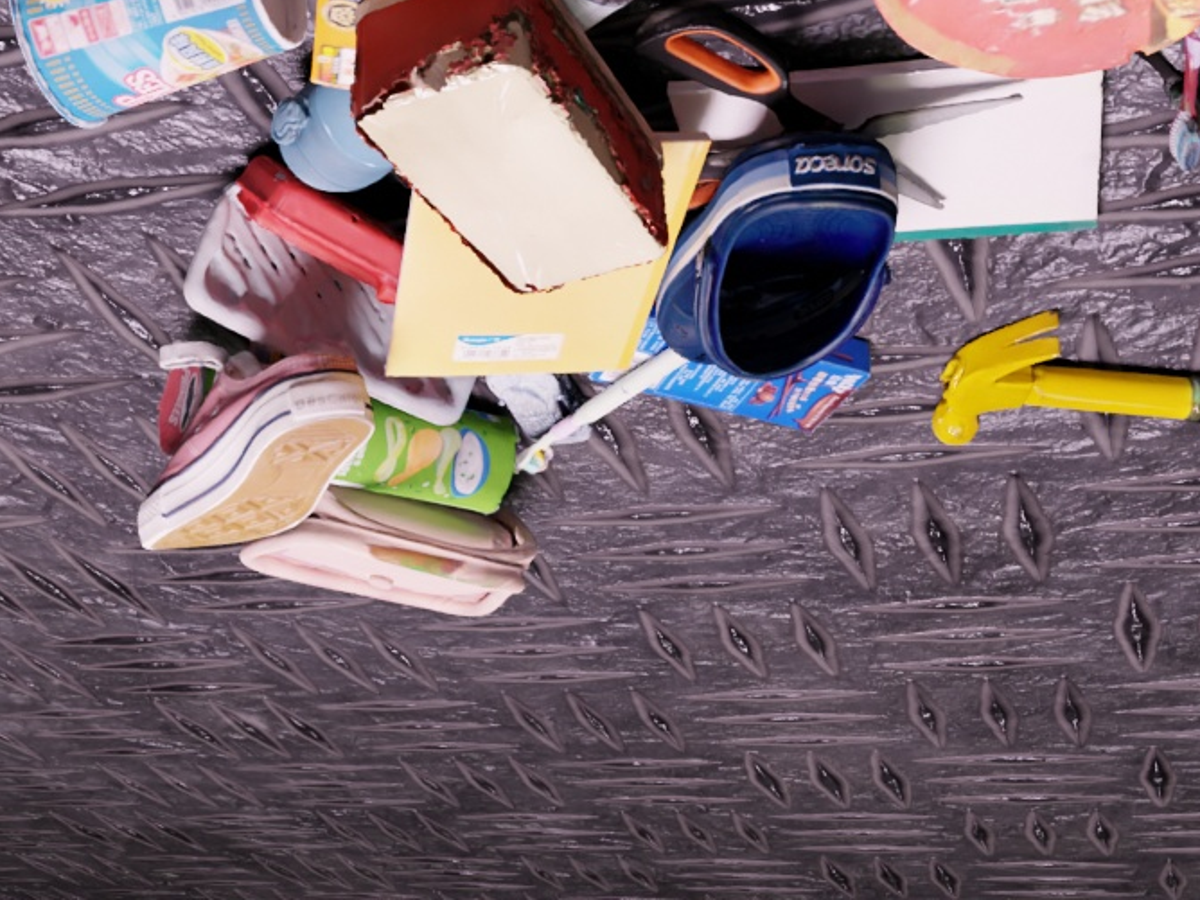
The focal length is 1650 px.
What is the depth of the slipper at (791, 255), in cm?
85.7
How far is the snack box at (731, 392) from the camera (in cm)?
103.4
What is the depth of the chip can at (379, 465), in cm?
108.7
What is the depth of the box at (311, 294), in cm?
95.0
